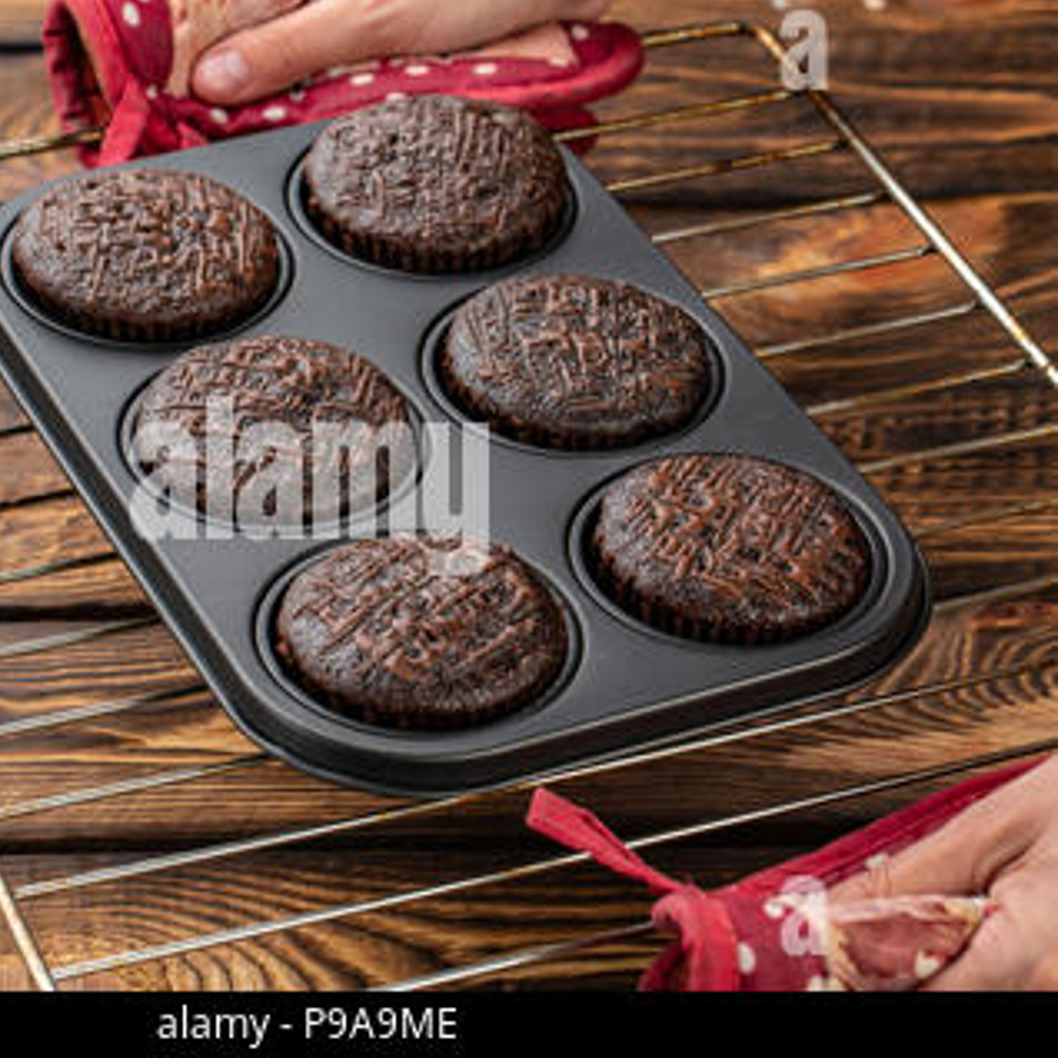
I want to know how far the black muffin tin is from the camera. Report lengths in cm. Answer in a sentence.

Seen from the camera, the black muffin tin lies at a depth of 87.5 cm.

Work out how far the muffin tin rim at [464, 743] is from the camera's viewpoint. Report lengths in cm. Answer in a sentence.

From the lens, the muffin tin rim at [464, 743] is about 81.0 cm away.

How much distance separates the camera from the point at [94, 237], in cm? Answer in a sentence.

Measured from the camera, the point at [94, 237] is 93.0 cm away.

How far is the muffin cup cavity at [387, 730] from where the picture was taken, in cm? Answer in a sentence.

The distance between the camera and the muffin cup cavity at [387, 730] comes out to 81.9 cm.

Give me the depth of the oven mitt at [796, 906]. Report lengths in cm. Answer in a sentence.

The estimated depth of the oven mitt at [796, 906] from the camera is 78.1 cm.

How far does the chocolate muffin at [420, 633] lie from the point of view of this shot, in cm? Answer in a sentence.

Along the camera's viewing axis, the chocolate muffin at [420, 633] is 83.2 cm out.

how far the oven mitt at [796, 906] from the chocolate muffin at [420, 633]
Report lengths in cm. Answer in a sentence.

In the real scene, the oven mitt at [796, 906] and the chocolate muffin at [420, 633] are separated by 12.1 cm, point to point.

